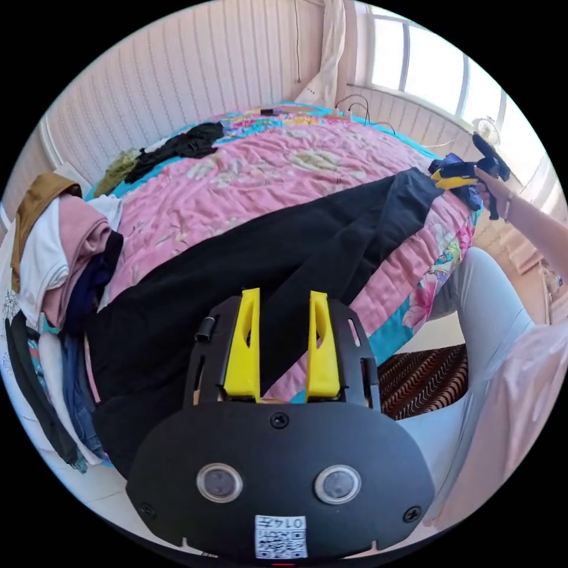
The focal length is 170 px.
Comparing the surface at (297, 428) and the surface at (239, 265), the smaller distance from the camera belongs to the surface at (297, 428).
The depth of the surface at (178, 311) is 23.8 cm.
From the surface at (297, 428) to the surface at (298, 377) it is 18.7 cm.
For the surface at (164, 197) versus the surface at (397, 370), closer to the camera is the surface at (164, 197).
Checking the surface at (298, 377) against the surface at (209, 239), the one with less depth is the surface at (298, 377).
